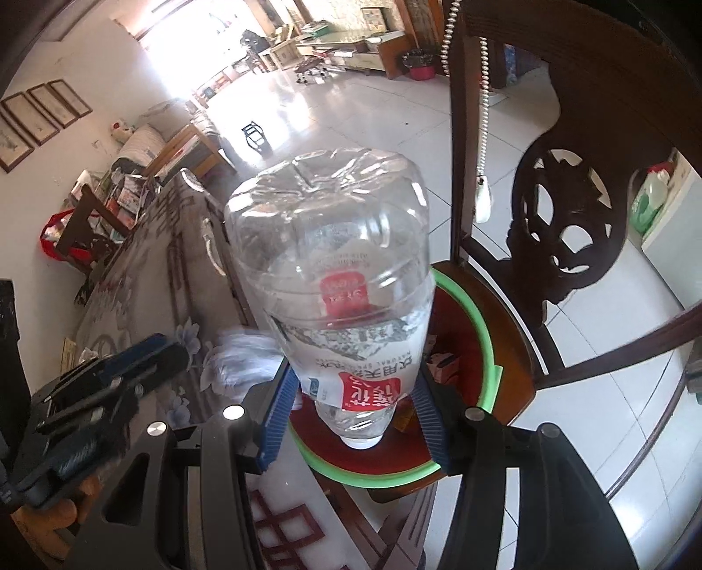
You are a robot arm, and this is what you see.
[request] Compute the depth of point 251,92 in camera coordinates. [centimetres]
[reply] Roughly 297.6 cm.
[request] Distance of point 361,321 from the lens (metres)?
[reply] Roughly 0.078 m.
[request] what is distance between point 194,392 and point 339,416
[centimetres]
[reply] Roughly 21.7 cm.
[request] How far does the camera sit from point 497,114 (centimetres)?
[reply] Roughly 122.5 cm.
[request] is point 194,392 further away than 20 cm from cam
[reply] Yes.
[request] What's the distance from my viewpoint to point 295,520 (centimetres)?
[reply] Roughly 16.4 cm.
